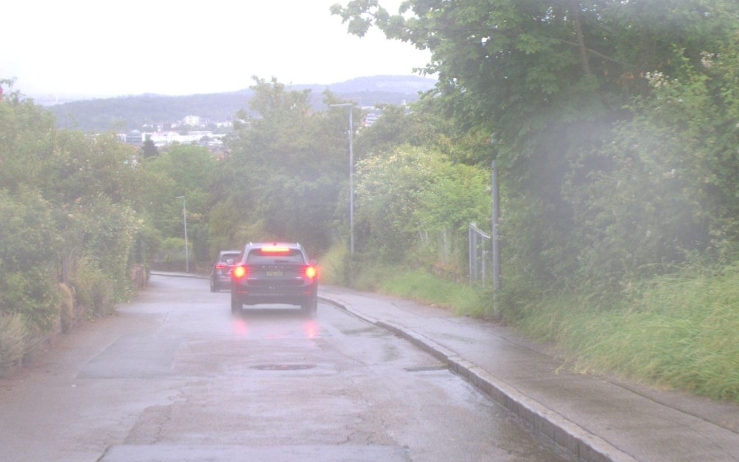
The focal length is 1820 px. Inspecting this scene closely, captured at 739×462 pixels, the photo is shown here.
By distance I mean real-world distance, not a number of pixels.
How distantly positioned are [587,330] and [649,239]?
76.7 inches

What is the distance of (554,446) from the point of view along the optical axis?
502 inches

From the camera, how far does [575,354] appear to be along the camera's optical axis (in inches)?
768

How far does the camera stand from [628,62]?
24034 millimetres

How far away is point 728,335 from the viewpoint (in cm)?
1554

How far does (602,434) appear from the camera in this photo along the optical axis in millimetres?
12248

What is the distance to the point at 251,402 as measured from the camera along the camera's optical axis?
1606 centimetres

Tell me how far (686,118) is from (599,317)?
2.46 meters

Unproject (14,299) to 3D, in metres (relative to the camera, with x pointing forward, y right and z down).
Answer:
(19.57, -3.81, 0.74)

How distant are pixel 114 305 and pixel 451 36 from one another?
43.3ft

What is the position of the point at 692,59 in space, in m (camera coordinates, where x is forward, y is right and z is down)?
(21.77, 3.88, -2.05)

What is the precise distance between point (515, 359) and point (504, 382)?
2766mm

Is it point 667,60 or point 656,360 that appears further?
point 667,60

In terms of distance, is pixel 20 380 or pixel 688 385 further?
pixel 20 380

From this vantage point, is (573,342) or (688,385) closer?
(688,385)

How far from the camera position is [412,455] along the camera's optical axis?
482 inches

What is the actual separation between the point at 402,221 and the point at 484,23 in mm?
31917

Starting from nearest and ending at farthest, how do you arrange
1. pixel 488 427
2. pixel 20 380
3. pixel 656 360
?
pixel 488 427 < pixel 656 360 < pixel 20 380

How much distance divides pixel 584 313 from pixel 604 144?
103 inches

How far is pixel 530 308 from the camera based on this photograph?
2717 centimetres

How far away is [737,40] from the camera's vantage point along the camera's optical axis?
844 inches

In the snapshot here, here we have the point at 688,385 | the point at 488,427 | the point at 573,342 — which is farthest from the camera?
the point at 573,342

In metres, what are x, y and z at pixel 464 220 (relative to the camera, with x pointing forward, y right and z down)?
(39.18, 2.06, -0.23)
